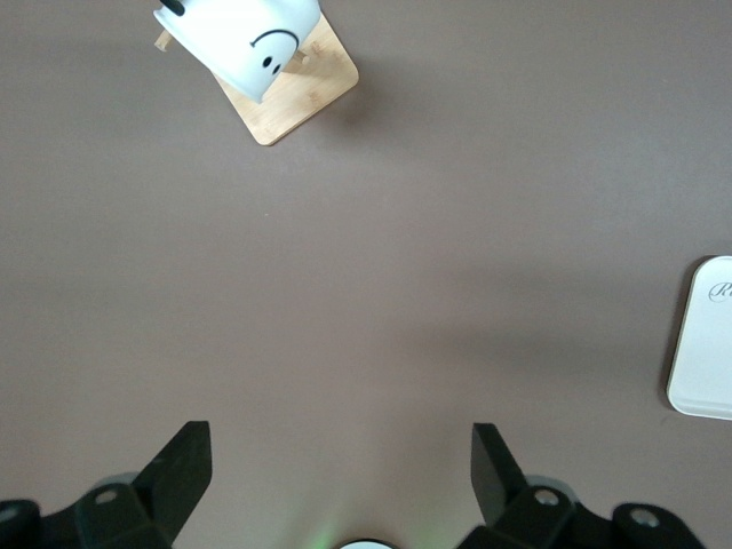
Forward distance along the approach axis, fingertips to the cup at pixel (246, 40) in cm? No need to be exact.
Answer: 17 cm.
Relative to the hand, does the cup at pixel (246, 40) fall on the left or right?
Answer: Left.
